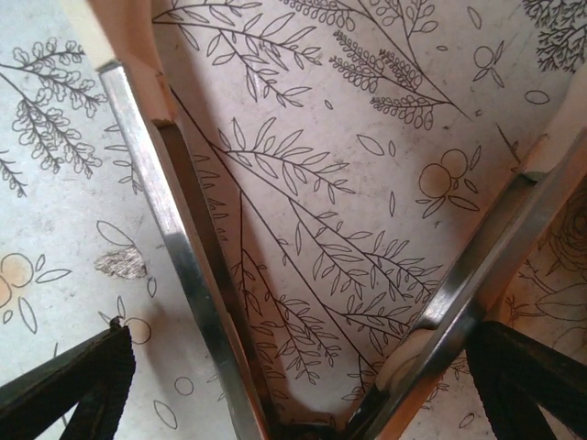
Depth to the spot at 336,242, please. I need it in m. In camera coordinates, the spot at 336,242 has a depth of 0.104 metres.
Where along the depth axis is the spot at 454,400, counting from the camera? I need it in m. The spot at 454,400 is at a depth of 0.116 metres.
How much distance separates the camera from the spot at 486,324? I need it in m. The spot at 486,324 lies at roughly 0.090 metres from the camera.
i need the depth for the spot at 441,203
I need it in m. From the viewpoint of this photo, the spot at 441,203 is 0.105 metres away.
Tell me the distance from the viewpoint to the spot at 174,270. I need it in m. The camera sees the spot at 174,270 at a depth of 0.102 metres.
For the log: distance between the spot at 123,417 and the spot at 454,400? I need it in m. Taking depth into account, the spot at 123,417 and the spot at 454,400 are 0.105 metres apart.
